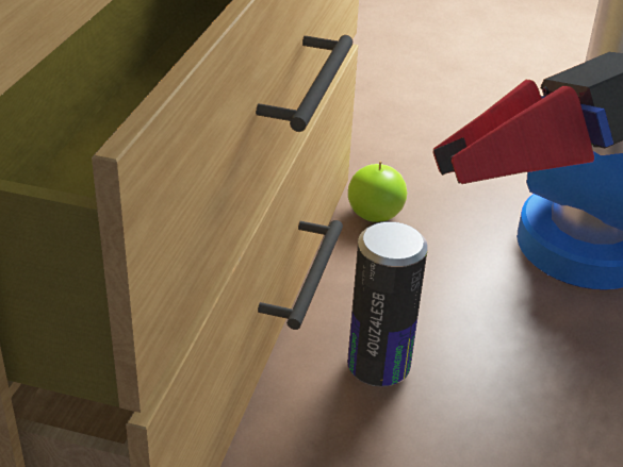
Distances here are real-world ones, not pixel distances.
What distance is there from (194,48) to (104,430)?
0.337m

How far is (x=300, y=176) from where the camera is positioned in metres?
0.758

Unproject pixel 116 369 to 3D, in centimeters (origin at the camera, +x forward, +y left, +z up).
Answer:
(48.4, 10.0, -7.0)

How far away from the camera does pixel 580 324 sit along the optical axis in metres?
0.837

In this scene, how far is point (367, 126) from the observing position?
3.618 feet

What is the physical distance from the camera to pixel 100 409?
2.372 feet

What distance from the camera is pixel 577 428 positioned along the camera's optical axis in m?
0.740

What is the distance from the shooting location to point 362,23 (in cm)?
133.4

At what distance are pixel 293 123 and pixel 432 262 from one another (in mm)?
349

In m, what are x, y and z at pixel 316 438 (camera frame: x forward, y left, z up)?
(0.721, -0.004, -0.157)

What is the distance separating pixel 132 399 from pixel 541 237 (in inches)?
19.82

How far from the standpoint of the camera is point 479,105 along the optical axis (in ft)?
3.786

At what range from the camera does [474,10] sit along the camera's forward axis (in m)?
1.392

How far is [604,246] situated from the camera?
87.4 cm

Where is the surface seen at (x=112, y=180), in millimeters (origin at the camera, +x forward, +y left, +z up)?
(411, 87, 23)
